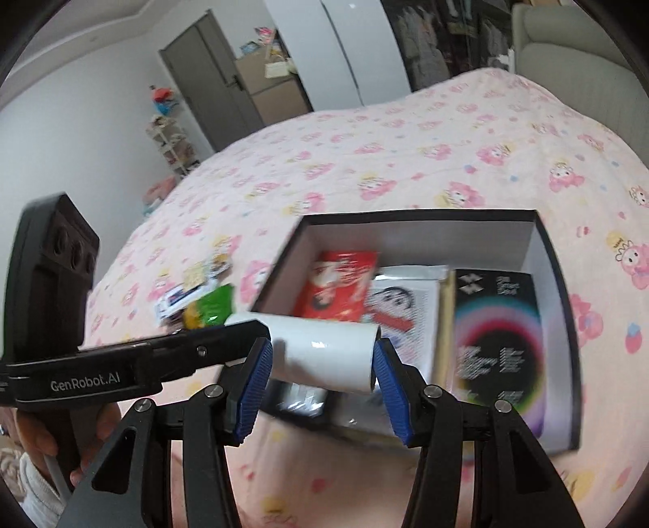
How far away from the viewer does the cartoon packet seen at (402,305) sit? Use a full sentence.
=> Along the camera's viewing axis, the cartoon packet seen at (402,305) is 25.9 centimetres out.
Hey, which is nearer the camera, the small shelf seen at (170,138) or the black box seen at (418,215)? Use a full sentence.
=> Of the small shelf seen at (170,138) and the black box seen at (418,215), the lower depth value goes to the black box.
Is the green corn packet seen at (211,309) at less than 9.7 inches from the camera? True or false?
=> False
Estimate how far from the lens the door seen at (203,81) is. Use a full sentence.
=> Measured from the camera, the door seen at (203,81) is 191.7 centimetres away.
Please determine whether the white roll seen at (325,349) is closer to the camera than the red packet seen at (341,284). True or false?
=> True
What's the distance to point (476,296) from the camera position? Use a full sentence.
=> In this image, the depth of point (476,296) is roughly 23.1 centimetres.
